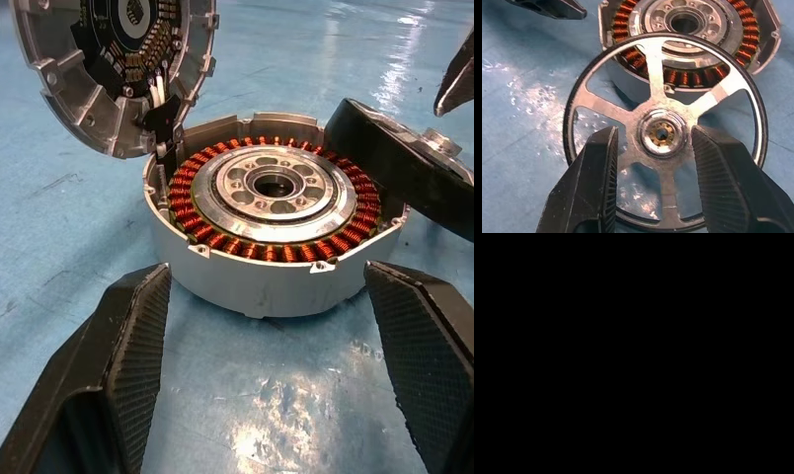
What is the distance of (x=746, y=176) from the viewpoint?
0.225ft

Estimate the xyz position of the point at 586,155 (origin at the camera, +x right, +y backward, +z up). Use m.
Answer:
(-0.014, -0.077, -0.011)

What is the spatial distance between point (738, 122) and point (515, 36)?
147 millimetres

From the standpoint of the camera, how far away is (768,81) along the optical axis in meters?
0.168

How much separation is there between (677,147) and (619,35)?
0.074 meters

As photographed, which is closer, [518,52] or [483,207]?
[483,207]

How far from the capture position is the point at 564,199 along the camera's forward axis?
0.209ft

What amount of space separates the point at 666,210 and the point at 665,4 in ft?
0.359

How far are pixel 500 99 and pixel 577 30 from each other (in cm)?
6.5

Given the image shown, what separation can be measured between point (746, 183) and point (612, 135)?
1.65 inches

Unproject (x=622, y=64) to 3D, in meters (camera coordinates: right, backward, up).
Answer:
(-0.008, -0.138, 0.026)

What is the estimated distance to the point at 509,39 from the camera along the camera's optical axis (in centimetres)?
17.5

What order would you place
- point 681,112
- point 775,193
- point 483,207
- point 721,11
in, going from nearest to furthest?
1. point 775,193
2. point 681,112
3. point 483,207
4. point 721,11

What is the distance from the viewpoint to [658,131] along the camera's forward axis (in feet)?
0.340

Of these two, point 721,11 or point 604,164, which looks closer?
point 604,164

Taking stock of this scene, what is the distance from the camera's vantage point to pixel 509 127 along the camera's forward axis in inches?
5.91

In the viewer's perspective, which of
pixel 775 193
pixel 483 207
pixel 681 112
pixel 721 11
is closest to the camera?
pixel 775 193

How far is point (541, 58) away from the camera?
17.0 centimetres

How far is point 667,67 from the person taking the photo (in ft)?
0.449

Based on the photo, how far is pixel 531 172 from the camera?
0.460 feet

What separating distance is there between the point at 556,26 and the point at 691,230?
14.5 cm

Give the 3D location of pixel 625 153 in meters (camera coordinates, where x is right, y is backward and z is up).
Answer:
(-0.005, -0.107, -0.014)
